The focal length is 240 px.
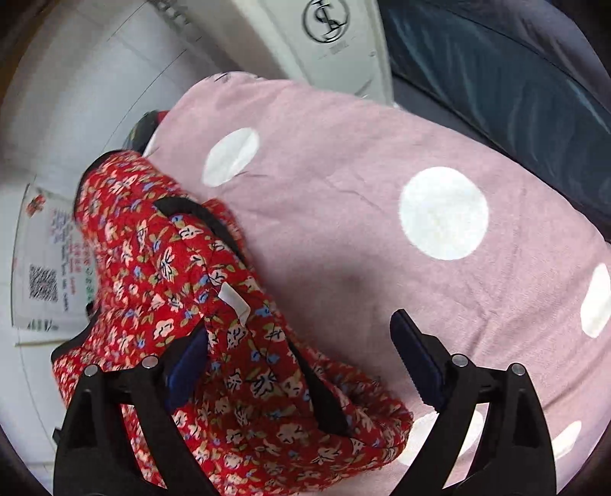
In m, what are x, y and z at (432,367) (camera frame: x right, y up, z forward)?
(0.045, -0.042, 0.066)

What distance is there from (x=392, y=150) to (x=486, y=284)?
10.8cm

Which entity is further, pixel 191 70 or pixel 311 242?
pixel 191 70

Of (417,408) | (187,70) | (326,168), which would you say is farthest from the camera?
(187,70)

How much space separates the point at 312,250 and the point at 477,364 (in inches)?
5.32

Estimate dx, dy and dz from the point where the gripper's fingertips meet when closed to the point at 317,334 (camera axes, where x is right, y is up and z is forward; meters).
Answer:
(0.007, -0.017, 0.013)

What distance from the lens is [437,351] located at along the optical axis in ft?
0.235

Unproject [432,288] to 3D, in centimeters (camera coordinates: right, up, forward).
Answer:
(7.7, -2.3, 12.5)

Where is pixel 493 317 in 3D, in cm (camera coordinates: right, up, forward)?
(11.9, -4.3, 10.7)

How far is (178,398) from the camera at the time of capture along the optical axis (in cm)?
6.4

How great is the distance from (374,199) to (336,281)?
57mm

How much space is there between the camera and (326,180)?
0.156 m

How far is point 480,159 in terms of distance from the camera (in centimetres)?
12.2

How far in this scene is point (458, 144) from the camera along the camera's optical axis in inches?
5.04

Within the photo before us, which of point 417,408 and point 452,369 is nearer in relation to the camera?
point 452,369

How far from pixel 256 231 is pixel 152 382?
0.128 m

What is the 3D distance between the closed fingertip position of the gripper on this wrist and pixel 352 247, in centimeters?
5.0

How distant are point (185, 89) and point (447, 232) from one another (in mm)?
1061

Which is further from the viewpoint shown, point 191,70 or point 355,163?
point 191,70

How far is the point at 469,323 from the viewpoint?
0.369ft

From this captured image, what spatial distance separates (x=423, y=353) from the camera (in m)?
0.073

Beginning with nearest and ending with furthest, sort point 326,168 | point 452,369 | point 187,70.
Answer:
point 452,369 → point 326,168 → point 187,70

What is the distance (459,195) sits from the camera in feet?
0.408

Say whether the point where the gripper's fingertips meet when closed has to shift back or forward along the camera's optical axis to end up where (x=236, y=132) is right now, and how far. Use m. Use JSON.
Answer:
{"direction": "forward", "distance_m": 0.069}

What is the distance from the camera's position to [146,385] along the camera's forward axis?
0.052 meters

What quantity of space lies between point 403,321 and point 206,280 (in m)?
0.099

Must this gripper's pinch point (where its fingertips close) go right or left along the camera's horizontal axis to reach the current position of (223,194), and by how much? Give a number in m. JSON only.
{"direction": "left", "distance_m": 0.070}
